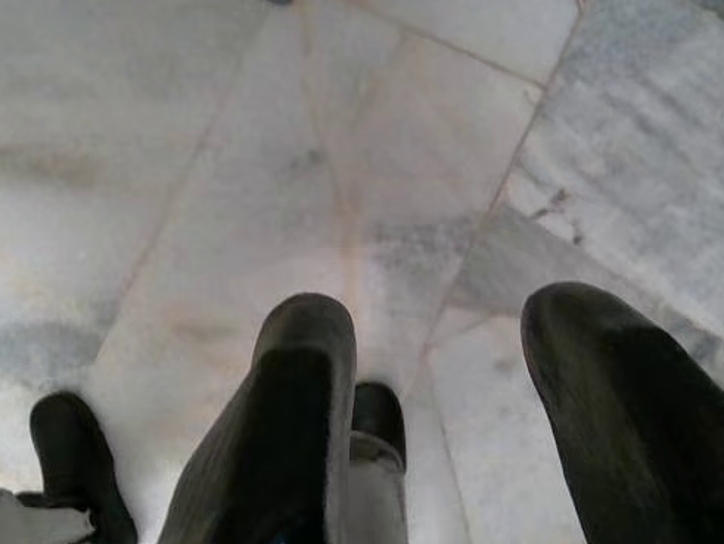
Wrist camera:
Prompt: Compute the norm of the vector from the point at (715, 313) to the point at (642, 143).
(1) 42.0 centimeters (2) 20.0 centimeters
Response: 2

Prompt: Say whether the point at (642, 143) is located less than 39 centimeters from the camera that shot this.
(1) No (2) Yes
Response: 1

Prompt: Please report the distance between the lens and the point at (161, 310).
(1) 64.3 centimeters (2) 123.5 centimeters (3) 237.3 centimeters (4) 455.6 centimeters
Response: 1

